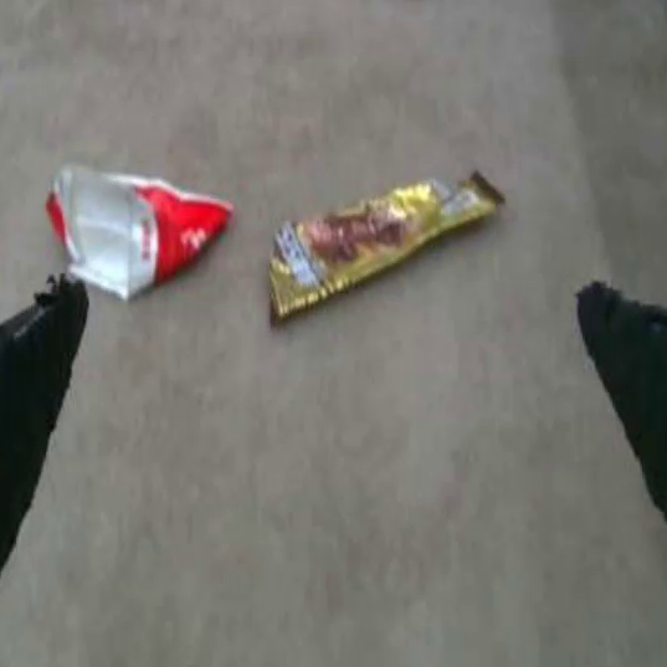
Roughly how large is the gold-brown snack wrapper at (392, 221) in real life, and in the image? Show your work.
Physical span ~ 19.3 cm
Edge pixels: (270, 279), (483, 178)
Apparent span = sqrt((483 - 270)**2 + (279 - 178)**2) = 236 px
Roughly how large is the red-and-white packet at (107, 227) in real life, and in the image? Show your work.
Physical span ~ 14.1 cm
Edge pixels: (46, 206), (195, 257)
Apparent span = sqrt((195 - 46)**2 + (257 - 206)**2) = 157 px
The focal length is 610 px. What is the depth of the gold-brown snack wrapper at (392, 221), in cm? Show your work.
Depth = focal length * physical span / apparent span = 610 * 19.3 / 236 = 49.9 cm
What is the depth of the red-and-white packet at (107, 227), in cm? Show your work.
Depth = focal length * physical span / apparent span = 610 * 14.1 / 157 = 54.8 cm
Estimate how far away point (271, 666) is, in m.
0.359
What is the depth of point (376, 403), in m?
0.437
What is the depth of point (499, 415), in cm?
41.9
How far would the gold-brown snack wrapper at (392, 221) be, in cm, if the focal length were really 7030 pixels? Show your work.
Depth = focal length * physical span / apparent span = 7030 * 19.3 / 236 = 574.9 cm
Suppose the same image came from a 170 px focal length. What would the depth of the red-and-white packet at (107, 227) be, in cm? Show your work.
Depth = focal length * physical span / apparent span = 170 * 14.1 / 157 = 15.3 cm
